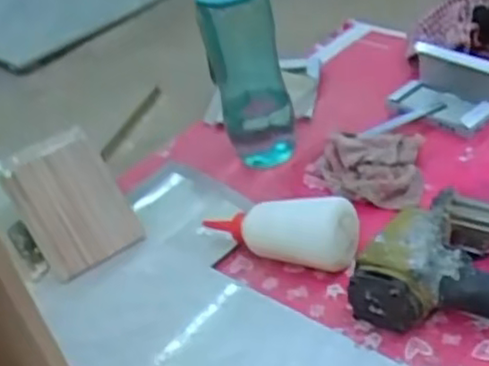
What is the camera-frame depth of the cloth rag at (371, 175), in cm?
75.1
